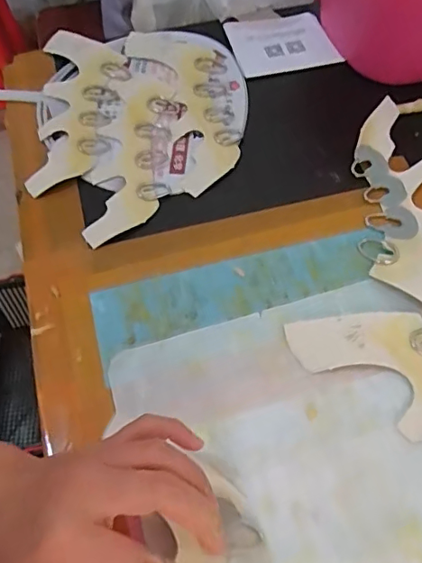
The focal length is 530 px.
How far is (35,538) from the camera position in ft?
0.84

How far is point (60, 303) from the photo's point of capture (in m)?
0.40

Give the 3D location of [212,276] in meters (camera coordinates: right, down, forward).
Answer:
(0.001, -0.005, 0.411)

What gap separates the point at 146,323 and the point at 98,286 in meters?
0.05

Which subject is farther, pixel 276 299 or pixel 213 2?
pixel 213 2

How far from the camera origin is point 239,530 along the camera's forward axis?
1.034 ft

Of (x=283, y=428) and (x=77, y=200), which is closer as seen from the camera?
(x=283, y=428)

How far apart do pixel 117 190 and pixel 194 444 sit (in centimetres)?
24.4

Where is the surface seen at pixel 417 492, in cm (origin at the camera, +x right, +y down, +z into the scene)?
(12.5, 12.7, 32.5)

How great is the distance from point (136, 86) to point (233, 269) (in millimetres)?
237

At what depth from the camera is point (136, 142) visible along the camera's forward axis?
481 millimetres

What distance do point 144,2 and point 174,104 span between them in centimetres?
15.8

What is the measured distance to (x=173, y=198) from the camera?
45.7cm

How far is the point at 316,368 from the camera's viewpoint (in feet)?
1.20

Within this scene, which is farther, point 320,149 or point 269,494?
point 320,149

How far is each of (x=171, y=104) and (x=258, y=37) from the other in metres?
0.14

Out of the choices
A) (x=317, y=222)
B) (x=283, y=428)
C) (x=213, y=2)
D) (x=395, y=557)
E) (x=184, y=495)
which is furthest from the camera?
(x=213, y=2)

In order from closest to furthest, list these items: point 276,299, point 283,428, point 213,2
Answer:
point 283,428 < point 276,299 < point 213,2

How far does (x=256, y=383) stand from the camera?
363mm

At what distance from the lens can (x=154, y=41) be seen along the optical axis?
0.56 m

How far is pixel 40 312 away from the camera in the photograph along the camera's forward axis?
0.40 metres

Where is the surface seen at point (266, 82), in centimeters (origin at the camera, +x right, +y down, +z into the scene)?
(5.7, -20.6, 53.4)

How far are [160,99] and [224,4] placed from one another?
13.5 cm
